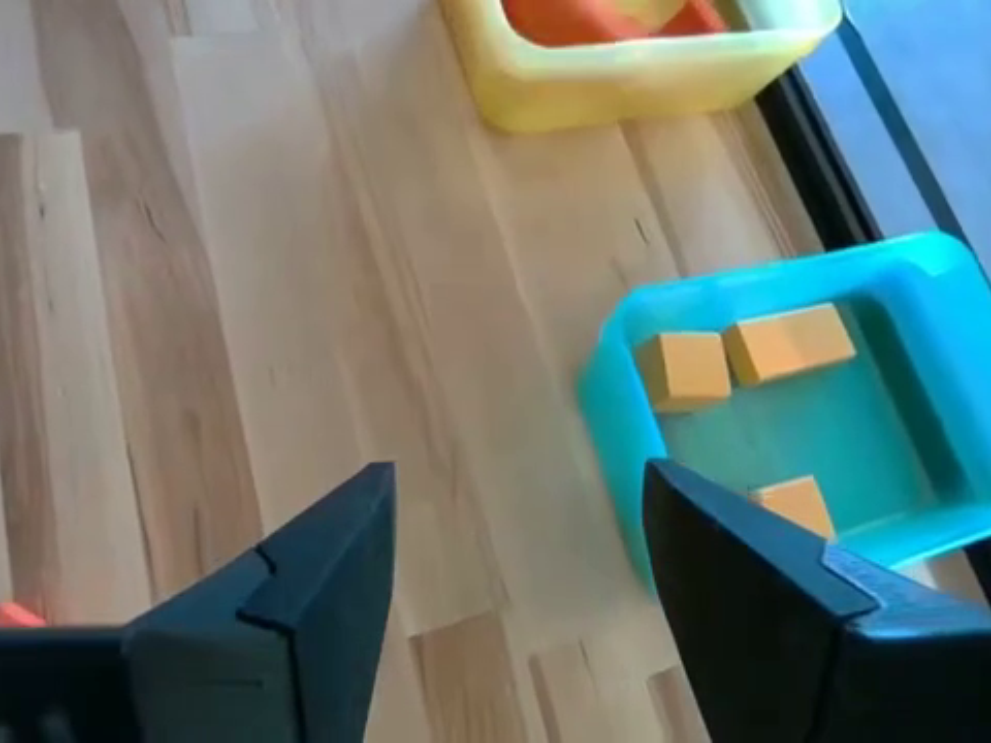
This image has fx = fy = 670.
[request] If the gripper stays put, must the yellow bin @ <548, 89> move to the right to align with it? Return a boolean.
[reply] false
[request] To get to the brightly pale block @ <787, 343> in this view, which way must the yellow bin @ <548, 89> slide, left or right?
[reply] right
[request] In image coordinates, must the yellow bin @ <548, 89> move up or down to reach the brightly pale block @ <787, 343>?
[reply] down
